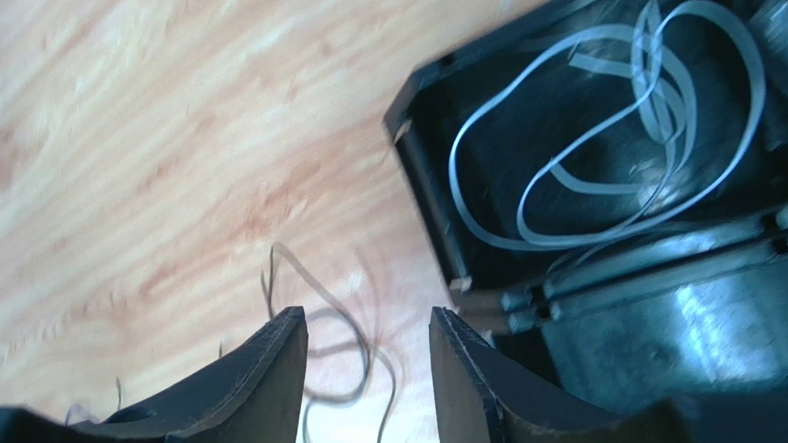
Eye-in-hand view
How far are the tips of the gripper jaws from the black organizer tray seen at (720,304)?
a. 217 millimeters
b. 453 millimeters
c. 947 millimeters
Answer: a.
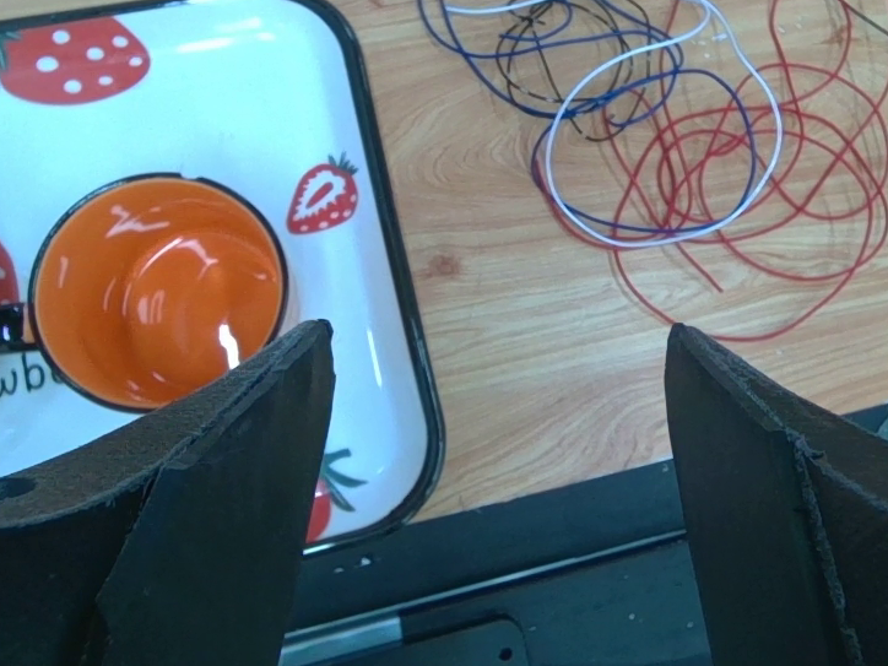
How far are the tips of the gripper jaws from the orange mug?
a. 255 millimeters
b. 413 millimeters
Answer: a.
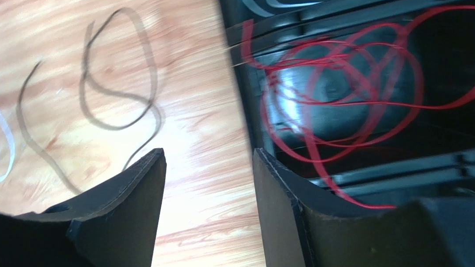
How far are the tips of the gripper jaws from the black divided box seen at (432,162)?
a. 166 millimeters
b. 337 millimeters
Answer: a.
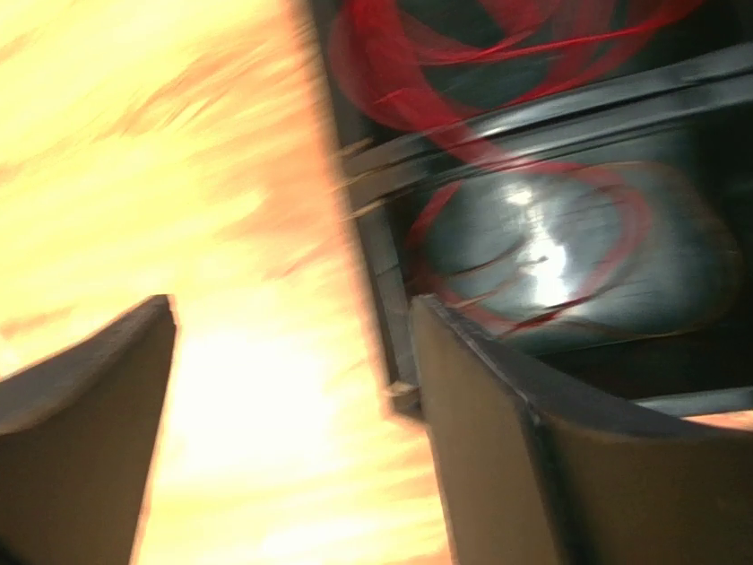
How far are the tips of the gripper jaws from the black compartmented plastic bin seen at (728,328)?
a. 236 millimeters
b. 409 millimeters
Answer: a.
